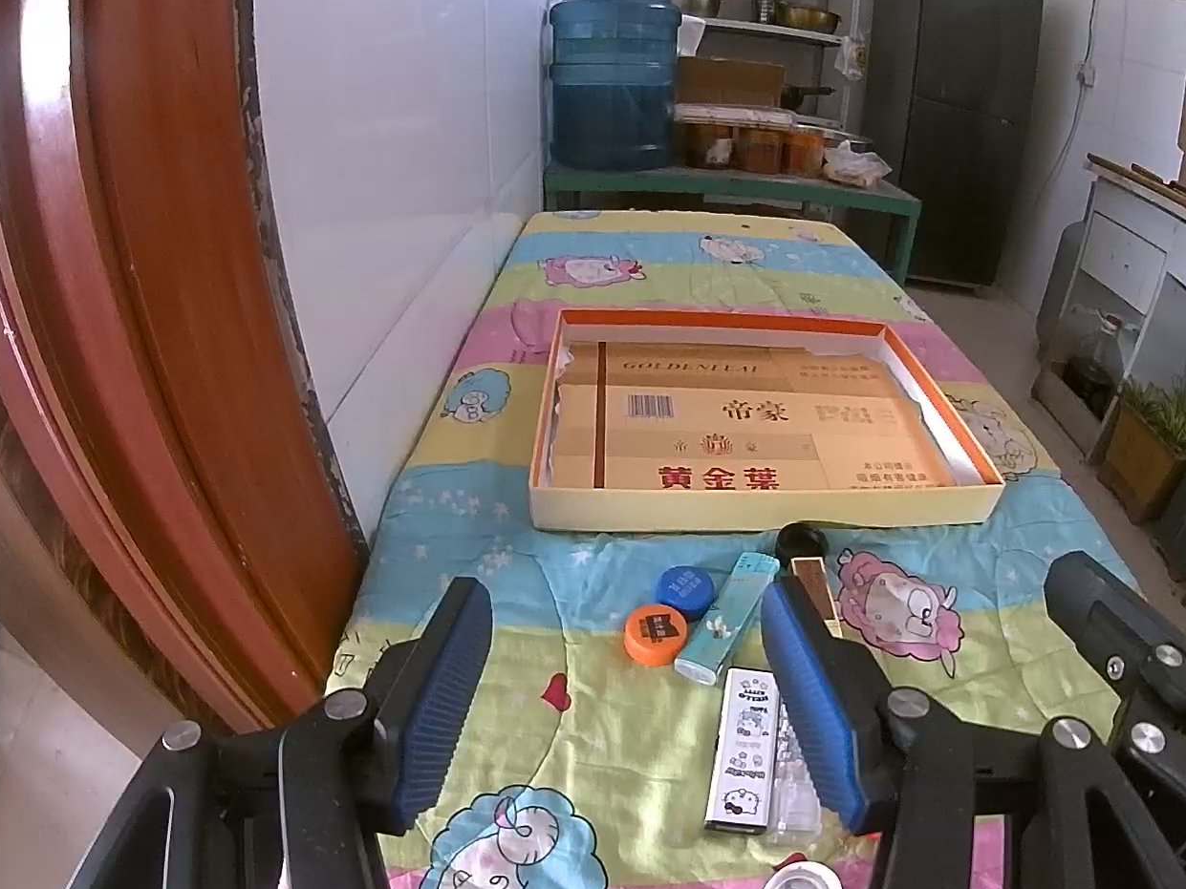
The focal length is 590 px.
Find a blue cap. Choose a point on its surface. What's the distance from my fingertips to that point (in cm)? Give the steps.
Where the fingertips would meet: at (625, 588), depth ≈ 13.1 cm
Blue cap: at (684, 591), depth ≈ 28.7 cm
Forward = object depth − fingertip depth = 28.7 − 13.1 = 15.6 cm
Right of the fingertips ≈ 2.9 cm
Down from the fingertips ≈ 4.4 cm
Total distance = √(forward² + right² + down²) = √(15.6² + 2.9² + 4.4²) = 16.5 cm
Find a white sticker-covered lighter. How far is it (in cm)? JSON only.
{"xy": [743, 749], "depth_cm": 22.0}
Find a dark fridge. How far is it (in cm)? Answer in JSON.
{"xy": [957, 104], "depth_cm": 167.8}
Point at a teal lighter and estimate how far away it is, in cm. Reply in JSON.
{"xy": [724, 617], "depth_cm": 27.7}
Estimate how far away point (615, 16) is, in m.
0.916
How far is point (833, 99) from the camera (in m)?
1.924
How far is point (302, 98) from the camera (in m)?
0.213
